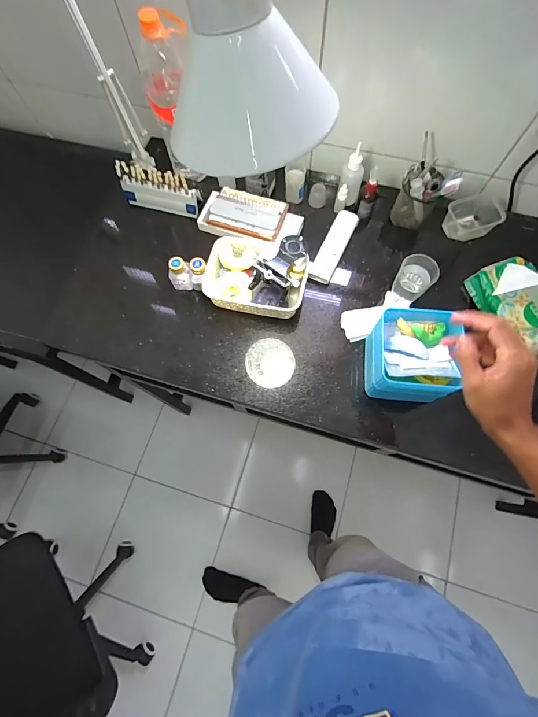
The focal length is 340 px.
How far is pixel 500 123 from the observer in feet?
2.631

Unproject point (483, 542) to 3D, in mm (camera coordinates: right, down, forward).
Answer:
(824, 706, 1309)

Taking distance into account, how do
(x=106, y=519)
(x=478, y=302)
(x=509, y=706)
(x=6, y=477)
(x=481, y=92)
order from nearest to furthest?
1. (x=509, y=706)
2. (x=478, y=302)
3. (x=481, y=92)
4. (x=6, y=477)
5. (x=106, y=519)

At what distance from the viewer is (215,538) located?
130.1 centimetres

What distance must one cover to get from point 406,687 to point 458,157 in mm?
1091

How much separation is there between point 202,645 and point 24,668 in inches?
20.21

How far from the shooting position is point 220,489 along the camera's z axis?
159.5 cm

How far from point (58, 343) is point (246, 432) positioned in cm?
108.5

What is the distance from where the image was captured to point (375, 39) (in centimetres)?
83.7

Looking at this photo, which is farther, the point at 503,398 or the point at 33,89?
the point at 33,89

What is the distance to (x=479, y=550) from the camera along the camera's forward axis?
1.323 m

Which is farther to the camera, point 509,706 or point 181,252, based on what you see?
point 181,252

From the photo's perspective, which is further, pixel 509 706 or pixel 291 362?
pixel 291 362

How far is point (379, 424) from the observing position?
0.872 m

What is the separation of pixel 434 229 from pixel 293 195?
33.5 centimetres

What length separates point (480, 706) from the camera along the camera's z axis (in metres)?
0.226

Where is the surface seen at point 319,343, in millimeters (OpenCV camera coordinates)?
(101, -29, 677)

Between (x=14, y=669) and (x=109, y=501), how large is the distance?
597mm

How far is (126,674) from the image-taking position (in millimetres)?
1130

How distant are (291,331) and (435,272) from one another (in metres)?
0.287

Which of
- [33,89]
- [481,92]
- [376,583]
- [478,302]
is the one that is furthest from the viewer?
[33,89]

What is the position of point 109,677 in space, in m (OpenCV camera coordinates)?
(-0.380, 0.761, 0.813)

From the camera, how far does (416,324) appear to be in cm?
57.7
